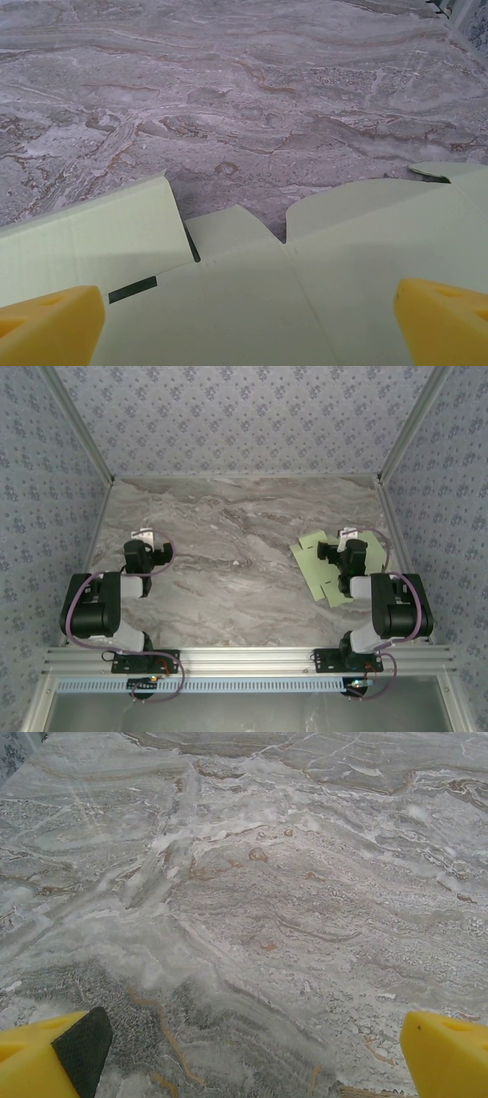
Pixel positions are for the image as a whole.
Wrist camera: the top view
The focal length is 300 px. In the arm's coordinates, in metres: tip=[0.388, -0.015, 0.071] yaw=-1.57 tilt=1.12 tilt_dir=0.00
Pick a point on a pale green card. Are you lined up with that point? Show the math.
Pale green card: pixel (305, 290)
Spot straight below the gripper: (248, 323)
Error right in the picture ≈ 0.025 m
Error up in the picture ≈ 0.014 m
Picture right, in the arm's axes = (cos(yaw), sin(yaw)) = (cos(-1.57), sin(-1.57)) = (0.001, -1.000)
Picture up, in the arm's axes = (-sin(yaw), cos(yaw)) = (1.000, 0.001)
Move = error right · picture right + error up · picture up = 0.025 · (0.001, -1.000) + 0.014 · (1.000, 0.001) = (0.014, -0.025) m
Goal = tip + move = (0.388, -0.015) + (0.014, -0.025) = (0.402, -0.040) m
Length of the move = √(0.014² + (-0.025)²) = 0.029 m
Lined up (within 0.02 m)? 0.029 ≥ 0.02, so no
